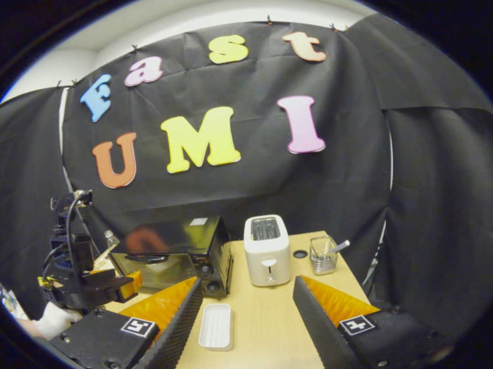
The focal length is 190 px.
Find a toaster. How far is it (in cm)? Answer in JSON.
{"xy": [266, 249], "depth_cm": 45.4}
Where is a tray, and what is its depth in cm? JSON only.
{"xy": [216, 325], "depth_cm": 37.5}
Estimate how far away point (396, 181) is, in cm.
65.3
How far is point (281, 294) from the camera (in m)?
0.463
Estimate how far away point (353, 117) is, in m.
0.643
